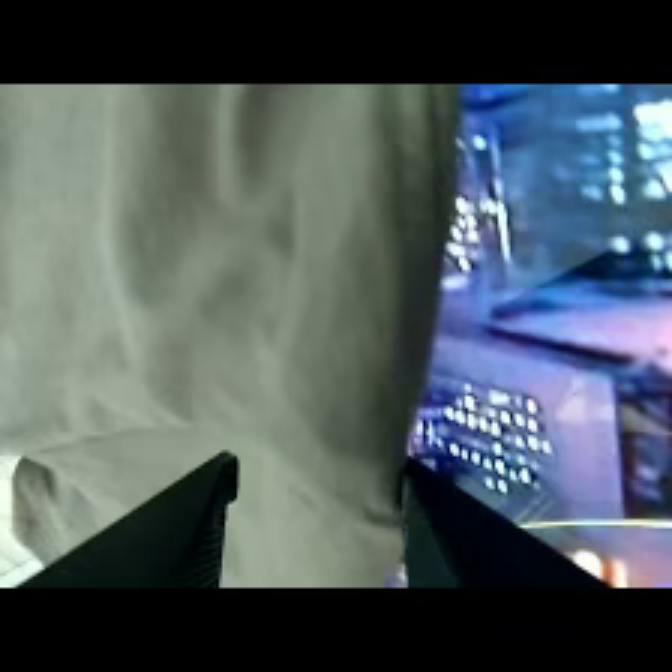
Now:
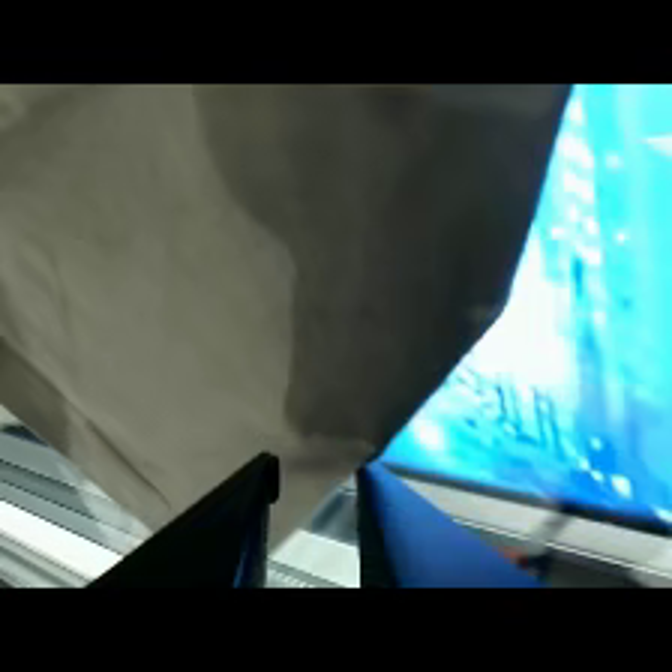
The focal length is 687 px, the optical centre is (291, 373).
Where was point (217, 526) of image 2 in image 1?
on the gripper
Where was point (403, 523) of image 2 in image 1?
on the gripper
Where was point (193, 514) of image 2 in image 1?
on the gripper
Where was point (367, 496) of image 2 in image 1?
on the gripper
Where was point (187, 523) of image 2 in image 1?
on the gripper
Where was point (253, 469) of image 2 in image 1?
on the gripper
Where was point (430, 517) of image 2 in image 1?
on the gripper
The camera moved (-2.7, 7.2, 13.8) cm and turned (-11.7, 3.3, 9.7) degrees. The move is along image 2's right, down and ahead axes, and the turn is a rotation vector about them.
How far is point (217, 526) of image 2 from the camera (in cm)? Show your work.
Same point in image 1: it moves with the camera, so can't triangulate
Depth: about 15.5 cm
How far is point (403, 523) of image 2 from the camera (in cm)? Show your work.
Same point in image 1: it moves with the camera, so can't triangulate
Depth: about 14.4 cm
